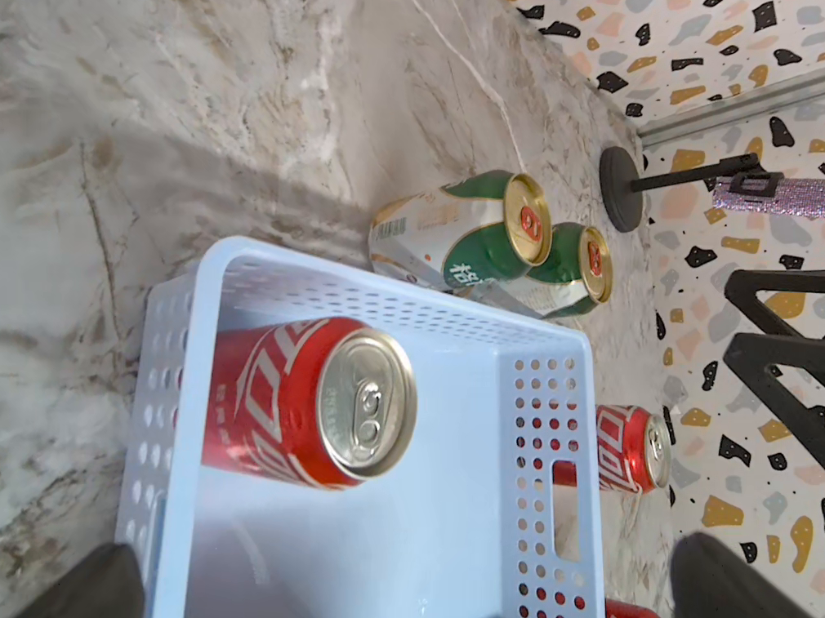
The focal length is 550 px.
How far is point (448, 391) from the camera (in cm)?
42.2
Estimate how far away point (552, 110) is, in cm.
63.3
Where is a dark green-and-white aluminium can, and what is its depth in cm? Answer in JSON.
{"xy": [460, 236], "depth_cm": 32.7}
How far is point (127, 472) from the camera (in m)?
0.243
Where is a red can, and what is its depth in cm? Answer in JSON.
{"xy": [313, 382], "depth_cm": 20.0}
